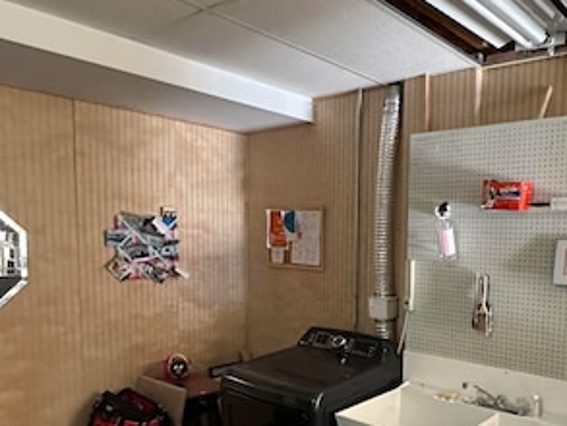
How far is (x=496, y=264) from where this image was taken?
2020mm

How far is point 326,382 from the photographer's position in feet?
7.07

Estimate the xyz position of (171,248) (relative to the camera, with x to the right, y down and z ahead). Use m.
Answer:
(-0.66, 0.26, 3.40)

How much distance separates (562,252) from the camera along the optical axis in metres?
1.77

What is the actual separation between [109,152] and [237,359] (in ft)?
5.23

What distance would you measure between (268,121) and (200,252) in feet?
3.27

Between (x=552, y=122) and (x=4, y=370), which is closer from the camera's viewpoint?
(x=552, y=122)

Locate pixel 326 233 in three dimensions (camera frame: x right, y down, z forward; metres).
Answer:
(0.30, 0.14, 3.08)

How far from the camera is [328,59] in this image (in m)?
2.49

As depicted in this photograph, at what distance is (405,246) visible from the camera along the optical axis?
8.39 ft

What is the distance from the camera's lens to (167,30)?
2.40m

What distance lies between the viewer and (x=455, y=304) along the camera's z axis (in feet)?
7.10

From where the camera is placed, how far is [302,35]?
7.39ft

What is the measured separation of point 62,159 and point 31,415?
1.39 metres

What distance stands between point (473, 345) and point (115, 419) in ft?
6.45

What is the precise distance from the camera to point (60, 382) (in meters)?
3.00

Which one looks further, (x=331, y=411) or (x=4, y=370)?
(x=4, y=370)

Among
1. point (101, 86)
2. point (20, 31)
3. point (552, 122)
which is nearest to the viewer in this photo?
point (552, 122)

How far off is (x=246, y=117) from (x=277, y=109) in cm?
26

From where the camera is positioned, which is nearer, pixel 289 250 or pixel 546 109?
pixel 546 109

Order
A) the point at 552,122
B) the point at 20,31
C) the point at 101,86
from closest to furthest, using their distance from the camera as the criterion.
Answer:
the point at 552,122
the point at 20,31
the point at 101,86

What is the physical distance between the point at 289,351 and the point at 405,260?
2.74ft

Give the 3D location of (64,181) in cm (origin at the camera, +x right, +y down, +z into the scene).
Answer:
(-111, -13, 308)
